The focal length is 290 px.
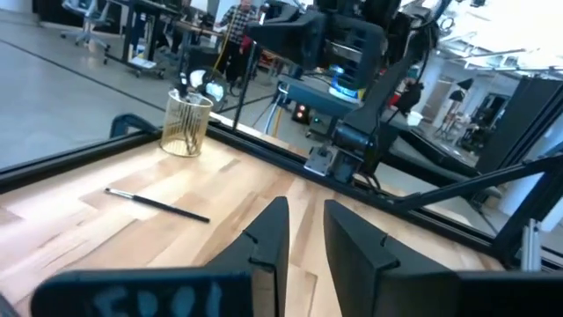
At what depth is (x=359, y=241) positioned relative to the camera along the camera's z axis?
2.82 inches

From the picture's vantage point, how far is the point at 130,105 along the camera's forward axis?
9.372ft

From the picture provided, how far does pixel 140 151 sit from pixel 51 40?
4.965 meters

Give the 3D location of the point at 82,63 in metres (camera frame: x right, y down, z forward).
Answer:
(-2.527, -1.220, 3.530)

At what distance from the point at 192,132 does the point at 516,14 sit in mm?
4311

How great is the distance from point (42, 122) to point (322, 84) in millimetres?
2123

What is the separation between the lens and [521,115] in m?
3.242

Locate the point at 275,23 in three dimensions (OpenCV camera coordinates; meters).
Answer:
(-0.009, -0.147, 0.303)

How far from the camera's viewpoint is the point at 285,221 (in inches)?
3.33

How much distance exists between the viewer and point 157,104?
123.31 inches

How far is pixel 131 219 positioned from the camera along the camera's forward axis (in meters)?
0.341

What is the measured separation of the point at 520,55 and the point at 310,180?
4148mm

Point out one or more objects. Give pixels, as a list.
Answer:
- glass cup [187, 123]

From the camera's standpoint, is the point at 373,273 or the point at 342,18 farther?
the point at 342,18

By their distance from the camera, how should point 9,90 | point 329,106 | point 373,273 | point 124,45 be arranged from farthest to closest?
point 124,45 → point 9,90 → point 329,106 → point 373,273

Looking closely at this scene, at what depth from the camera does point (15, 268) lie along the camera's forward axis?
244mm

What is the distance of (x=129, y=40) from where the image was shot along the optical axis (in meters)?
3.747

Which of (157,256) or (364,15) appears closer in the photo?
(157,256)
